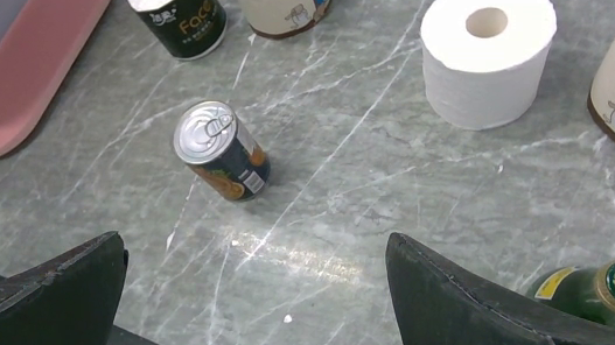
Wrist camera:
(1) Zoomed in at the bottom of this image and scrolling up, which of the green bottle at pixel (592,294) or the white paper towel roll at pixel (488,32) comes into view first?
Solution: the green bottle
(2) If this photo were flipped upside down, would the green bottle at pixel (592,294) appear below the white paper towel roll?
Solution: no
(3) Would the centre of the photo get closer to the white paper towel roll if the white paper towel roll were nudged slightly leftward?
Solution: yes
(4) Suppose a depth sensor read the green bottle at pixel (592,294) as exactly as far away as the white paper towel roll, and the reading for the white paper towel roll was accurate. Was the reading for the green bottle at pixel (592,294) too low or too high?
Solution: too high
(5) Should the photographer's focus distance for the green bottle at pixel (592,294) be set farther or nearer compared with that for the white paper towel roll?
Solution: nearer
